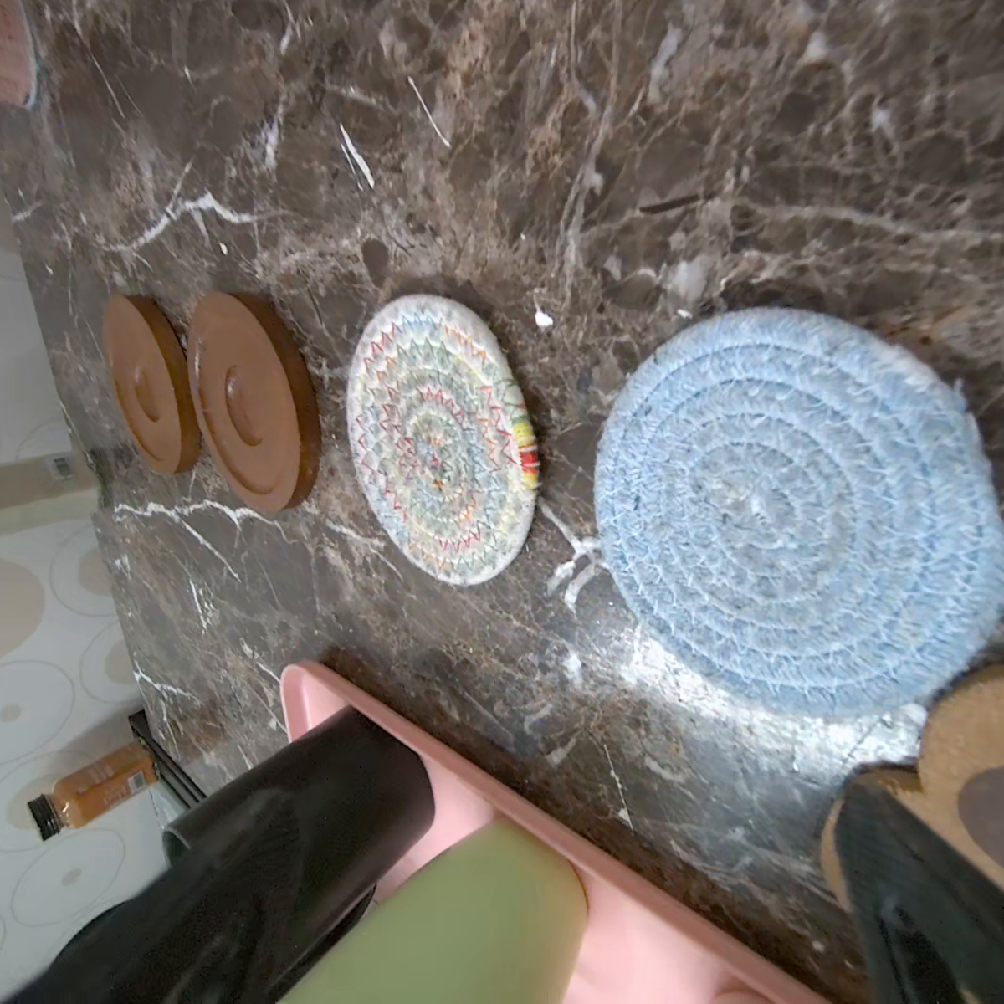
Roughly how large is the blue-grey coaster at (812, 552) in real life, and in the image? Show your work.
True size ≈ 9.9 cm
Opposite edges: (722, 685), (889, 344)
Size in the image = √((889 − 722)² + (685 − 344)²) = 380 px
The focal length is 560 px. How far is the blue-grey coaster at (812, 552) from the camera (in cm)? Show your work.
Depth = focal length × true size / size in the image = 560 × 9.9 / 380 = 14.6 cm
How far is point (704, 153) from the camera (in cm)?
14.4
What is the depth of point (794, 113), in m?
0.130
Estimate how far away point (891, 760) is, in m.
0.156
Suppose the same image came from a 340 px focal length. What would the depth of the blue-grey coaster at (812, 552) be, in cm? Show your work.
Depth = focal length × true size / size in the image = 340 × 9.9 / 380 = 8.9 cm
